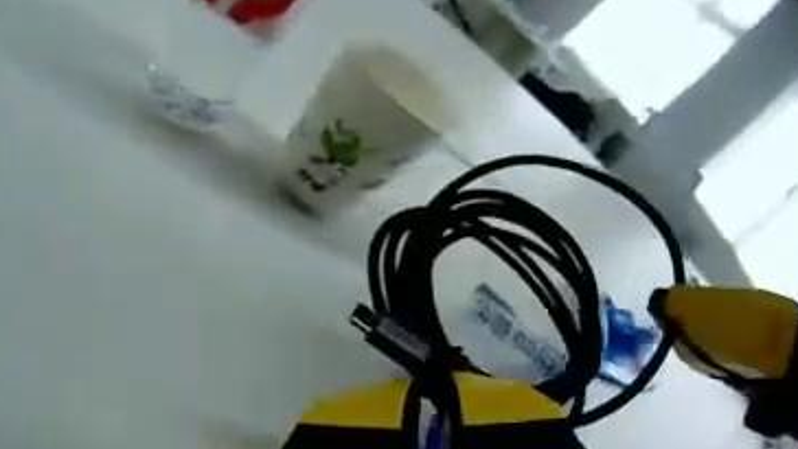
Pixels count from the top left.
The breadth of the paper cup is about 5.4 centimetres.
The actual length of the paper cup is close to 9.8 centimetres.
